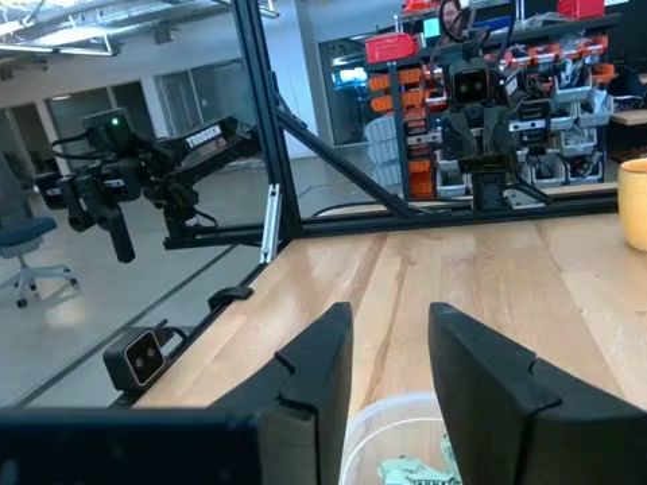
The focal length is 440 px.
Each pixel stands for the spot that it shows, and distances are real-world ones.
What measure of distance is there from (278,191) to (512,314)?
0.477 m

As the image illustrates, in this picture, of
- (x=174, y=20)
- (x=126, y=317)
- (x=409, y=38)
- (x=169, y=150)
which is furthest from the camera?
(x=174, y=20)

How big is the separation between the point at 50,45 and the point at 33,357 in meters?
4.122

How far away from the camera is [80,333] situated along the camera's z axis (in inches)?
109.73

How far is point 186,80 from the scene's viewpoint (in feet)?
17.379

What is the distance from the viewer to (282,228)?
82.1 centimetres

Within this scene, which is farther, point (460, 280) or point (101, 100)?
point (101, 100)

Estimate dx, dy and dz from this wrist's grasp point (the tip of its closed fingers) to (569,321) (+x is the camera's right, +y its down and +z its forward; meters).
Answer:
(0.225, 0.058, 0.304)

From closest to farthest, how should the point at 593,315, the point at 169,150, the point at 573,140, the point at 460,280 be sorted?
the point at 593,315 < the point at 460,280 < the point at 169,150 < the point at 573,140

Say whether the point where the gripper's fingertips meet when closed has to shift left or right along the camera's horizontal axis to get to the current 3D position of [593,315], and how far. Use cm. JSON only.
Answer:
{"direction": "right", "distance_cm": 24.9}

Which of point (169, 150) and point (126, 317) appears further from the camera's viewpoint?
point (126, 317)

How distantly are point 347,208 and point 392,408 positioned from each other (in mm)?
669

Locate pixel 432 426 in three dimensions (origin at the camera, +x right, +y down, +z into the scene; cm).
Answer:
(7.0, 11.8, 27.3)

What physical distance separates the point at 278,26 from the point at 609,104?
13.875ft

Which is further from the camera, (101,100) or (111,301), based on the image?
(101,100)

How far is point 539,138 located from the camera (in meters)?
0.564

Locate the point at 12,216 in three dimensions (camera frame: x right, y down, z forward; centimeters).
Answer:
(-210.0, -17.7, 305.0)

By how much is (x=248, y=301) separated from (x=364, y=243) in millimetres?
231

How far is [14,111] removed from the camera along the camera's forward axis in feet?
18.088

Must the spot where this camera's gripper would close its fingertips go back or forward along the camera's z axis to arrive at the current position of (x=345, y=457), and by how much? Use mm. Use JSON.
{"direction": "forward", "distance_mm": 150}

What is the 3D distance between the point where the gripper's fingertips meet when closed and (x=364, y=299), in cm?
43.6

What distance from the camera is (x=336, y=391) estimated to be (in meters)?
0.074

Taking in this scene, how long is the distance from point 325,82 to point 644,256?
513.1cm

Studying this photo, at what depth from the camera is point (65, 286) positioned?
370.2cm

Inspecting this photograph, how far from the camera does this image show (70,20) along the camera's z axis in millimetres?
5002

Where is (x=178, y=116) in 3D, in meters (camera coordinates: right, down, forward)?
(-1.748, -1.528, 5.392)

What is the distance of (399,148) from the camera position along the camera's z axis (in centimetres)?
271.8
